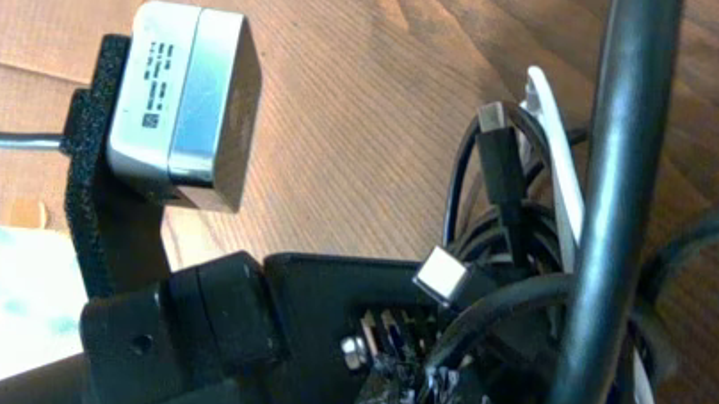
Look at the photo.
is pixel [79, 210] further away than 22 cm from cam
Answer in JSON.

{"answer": false}

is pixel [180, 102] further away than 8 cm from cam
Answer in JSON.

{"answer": true}

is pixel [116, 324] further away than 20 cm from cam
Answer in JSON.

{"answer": false}

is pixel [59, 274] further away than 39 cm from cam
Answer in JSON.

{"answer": true}

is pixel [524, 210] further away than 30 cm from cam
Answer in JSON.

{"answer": false}

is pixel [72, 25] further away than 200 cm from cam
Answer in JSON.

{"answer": false}

